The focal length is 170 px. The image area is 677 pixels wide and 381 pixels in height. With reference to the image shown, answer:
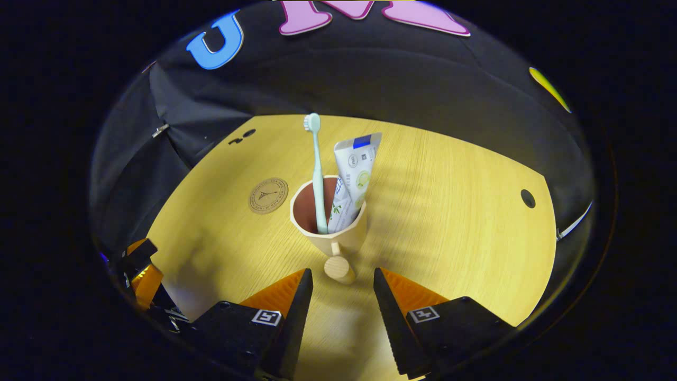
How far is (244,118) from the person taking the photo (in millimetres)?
610

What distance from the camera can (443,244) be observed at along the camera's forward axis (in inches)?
8.05

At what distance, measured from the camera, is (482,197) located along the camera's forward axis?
9.13 inches

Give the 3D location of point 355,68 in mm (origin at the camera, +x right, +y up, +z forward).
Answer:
(34, 296, 259)

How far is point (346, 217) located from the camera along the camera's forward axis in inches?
6.43

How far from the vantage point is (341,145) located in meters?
0.127

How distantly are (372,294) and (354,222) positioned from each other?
12.4cm

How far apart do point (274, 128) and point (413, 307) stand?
59.6cm

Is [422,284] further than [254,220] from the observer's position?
No

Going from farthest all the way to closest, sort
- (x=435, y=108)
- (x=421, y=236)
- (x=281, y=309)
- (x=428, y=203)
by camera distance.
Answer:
1. (x=435, y=108)
2. (x=428, y=203)
3. (x=421, y=236)
4. (x=281, y=309)

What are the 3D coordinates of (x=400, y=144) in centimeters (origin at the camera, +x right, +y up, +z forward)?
(13.4, 12.7, 34.5)

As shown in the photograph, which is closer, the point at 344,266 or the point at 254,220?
the point at 344,266

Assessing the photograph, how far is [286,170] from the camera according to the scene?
0.354 metres

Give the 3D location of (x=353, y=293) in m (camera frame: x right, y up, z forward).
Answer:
(0.018, -0.145, 0.188)

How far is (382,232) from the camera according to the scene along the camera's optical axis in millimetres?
236

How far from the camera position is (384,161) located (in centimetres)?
32.2

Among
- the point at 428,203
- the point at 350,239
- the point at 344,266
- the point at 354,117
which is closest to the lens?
the point at 344,266

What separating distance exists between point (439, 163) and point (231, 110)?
2.649 ft

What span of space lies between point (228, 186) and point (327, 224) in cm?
33.4

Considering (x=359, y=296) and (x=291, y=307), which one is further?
(x=359, y=296)

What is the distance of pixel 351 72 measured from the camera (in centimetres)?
27.4

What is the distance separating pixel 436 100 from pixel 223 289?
58.3 cm

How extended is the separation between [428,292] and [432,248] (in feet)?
0.450
